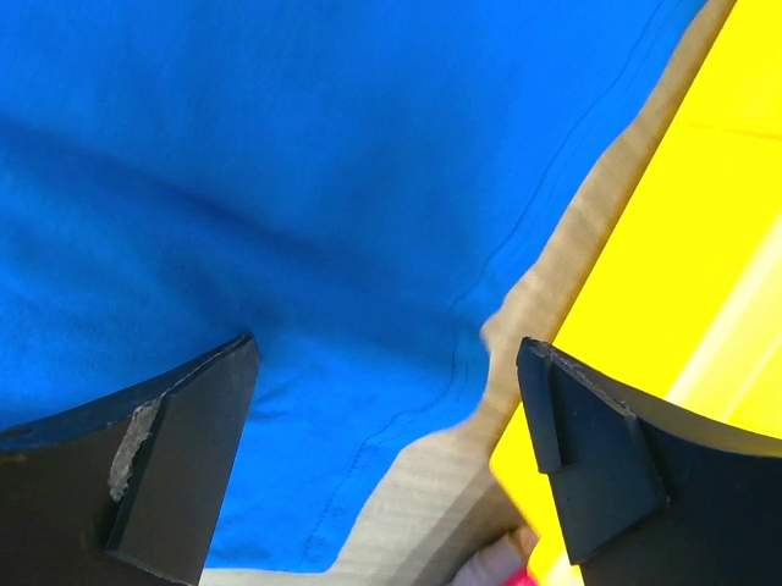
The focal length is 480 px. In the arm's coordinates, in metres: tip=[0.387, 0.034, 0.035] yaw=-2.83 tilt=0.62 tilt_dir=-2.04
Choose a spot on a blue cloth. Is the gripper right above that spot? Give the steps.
Blue cloth: at (326, 177)
Going straight down, the gripper lands at: (365, 329)
Offset right in the image ~ -0.009 m
Offset up in the image ~ 0.050 m
Image right, in the arm's axes = (cos(yaw), sin(yaw)) = (cos(-2.83), sin(-2.83)) = (-0.952, -0.307)
Image up, in the arm's axes = (-sin(yaw), cos(yaw)) = (0.307, -0.952)
Move = offset right * image right + offset up * image up = -0.009 * (-0.952, -0.307) + 0.050 * (0.307, -0.952) = (0.024, -0.045) m
New position = tip + move = (0.387, 0.034) + (0.024, -0.045) = (0.411, -0.011) m
Distance to move = sqrt(0.024**2 + (-0.045)**2) = 0.051 m
Lined up (within 0.02 m)? 0.051 >= 0.02, so no
